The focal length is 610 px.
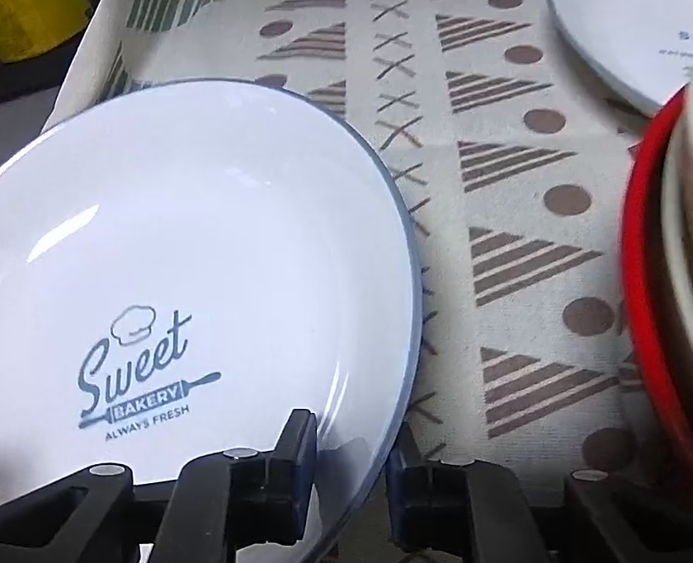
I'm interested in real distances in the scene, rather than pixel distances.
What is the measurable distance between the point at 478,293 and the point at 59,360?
14.2 cm

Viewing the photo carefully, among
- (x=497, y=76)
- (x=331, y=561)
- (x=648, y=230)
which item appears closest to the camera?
(x=648, y=230)

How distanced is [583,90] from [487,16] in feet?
0.225

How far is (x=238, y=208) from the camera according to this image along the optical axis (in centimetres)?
19.1

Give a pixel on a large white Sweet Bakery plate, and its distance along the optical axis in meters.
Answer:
(170,267), 0.192 meters

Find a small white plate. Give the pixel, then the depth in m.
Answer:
(690, 11), 0.254 m

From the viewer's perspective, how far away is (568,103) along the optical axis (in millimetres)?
240

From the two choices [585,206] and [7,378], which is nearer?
[7,378]

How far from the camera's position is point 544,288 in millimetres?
199

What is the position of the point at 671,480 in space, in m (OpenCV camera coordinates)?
(0.097, 0.059, 0.158)

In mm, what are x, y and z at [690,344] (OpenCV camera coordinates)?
(61, 11, 96)

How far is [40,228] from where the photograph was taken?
201 millimetres

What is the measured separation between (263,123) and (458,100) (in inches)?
4.02

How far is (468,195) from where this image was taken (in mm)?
223

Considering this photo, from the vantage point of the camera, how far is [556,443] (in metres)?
0.173

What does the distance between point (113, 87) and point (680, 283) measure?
276 mm

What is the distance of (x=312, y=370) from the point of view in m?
0.163

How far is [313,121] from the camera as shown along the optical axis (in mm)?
175

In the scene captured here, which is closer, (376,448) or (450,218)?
(376,448)
